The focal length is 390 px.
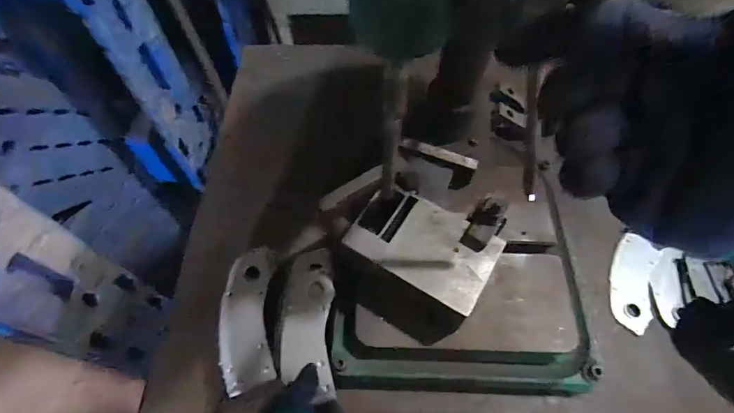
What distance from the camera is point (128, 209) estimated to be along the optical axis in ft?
2.919

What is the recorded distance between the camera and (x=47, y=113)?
0.654 m

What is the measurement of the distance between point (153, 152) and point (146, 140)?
3.6cm

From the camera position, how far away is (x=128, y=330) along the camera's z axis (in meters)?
0.746

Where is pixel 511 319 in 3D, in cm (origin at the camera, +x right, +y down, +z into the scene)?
(20.2, 15.7, 55.1)

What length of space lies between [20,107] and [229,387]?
545 millimetres

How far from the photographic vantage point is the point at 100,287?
66.1cm

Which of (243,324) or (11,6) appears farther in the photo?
(11,6)

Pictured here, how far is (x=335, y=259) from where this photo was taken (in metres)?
0.571

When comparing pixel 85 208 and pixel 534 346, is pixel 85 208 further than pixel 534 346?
Yes

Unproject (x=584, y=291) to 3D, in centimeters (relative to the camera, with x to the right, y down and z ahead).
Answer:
(35.5, 13.9, 64.4)

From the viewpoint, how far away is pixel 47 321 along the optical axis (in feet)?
1.910

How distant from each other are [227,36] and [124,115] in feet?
1.284

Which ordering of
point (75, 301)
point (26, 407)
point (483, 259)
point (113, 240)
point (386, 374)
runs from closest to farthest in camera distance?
point (483, 259), point (386, 374), point (75, 301), point (26, 407), point (113, 240)

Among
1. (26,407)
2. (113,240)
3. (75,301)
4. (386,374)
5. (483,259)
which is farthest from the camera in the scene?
(113,240)

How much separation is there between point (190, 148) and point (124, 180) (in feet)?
0.508

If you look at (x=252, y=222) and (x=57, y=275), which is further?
(x=252, y=222)

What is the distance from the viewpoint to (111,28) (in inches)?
25.20

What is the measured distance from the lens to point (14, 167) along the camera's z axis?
0.613 meters

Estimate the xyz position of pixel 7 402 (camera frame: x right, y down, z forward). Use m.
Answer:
(-0.636, 0.346, 0.695)

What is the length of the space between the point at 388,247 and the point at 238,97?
525mm

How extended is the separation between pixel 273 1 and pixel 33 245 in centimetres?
107.9

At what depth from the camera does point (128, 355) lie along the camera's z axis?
2.487ft
